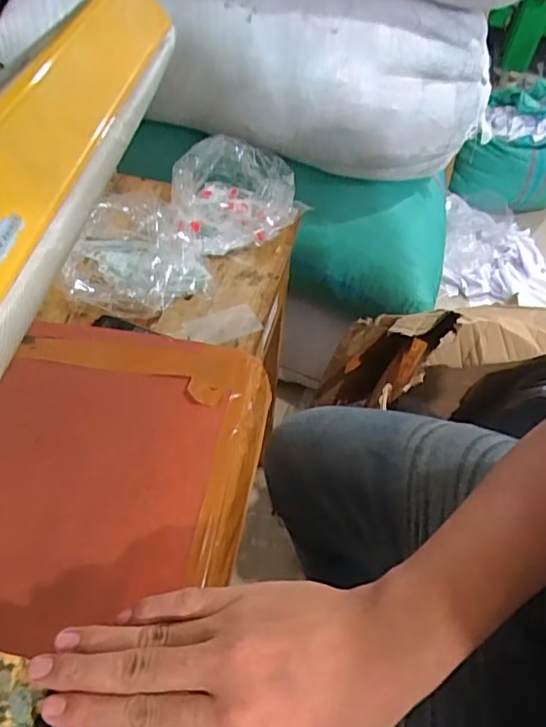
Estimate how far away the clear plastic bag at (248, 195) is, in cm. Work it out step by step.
Opposite edges: (196, 143), (269, 239)
Physical size ≈ 17.7 cm
Size in pixels = √((269 − 196)² + (239 − 143)²) = 121 px
Focal length ≈ 550 px
Distance from the camera = focal length × physical size ÷ size in pixels = 550 × 17.7 ÷ 121 = 80.5 cm
